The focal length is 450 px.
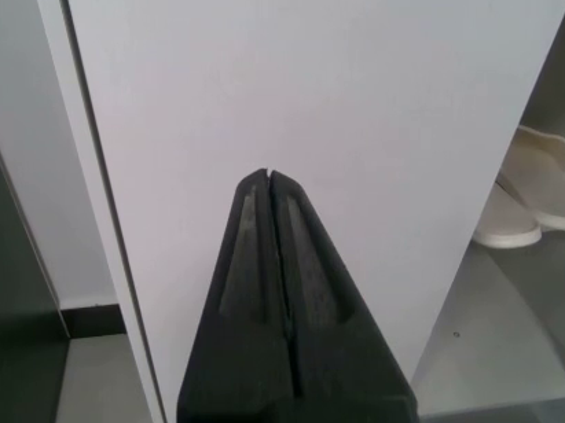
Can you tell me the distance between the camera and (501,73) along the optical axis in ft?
0.83

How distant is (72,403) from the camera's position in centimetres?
62.4

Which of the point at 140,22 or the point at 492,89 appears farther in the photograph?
the point at 492,89

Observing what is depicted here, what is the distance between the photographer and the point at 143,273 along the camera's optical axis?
0.30m

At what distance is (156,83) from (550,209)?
38.3cm

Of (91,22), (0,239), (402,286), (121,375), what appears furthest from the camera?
(121,375)

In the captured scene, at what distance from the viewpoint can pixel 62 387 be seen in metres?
0.64

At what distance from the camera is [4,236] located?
495 mm

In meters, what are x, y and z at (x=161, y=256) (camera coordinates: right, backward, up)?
(-0.081, -0.291, -0.030)

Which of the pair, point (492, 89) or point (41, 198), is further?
point (41, 198)

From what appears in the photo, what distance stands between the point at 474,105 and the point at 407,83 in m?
0.05

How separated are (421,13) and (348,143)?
7.6cm

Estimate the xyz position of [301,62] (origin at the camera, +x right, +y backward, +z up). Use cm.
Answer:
(0.9, -22.6, 7.5)

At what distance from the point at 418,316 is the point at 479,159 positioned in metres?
0.16

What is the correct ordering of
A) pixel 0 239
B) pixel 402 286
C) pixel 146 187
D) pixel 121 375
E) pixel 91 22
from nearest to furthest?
1. pixel 91 22
2. pixel 146 187
3. pixel 402 286
4. pixel 0 239
5. pixel 121 375

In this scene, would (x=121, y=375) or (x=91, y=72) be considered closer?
(x=91, y=72)

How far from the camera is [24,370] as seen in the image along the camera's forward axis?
0.52 meters

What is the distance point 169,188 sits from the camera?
258 millimetres

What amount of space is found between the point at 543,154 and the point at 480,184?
256mm

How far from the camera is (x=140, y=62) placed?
20.9 centimetres

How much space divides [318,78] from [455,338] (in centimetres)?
46.3

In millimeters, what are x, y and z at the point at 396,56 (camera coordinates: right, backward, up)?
(58, -235, 80)

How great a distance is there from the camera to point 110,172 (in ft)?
0.80
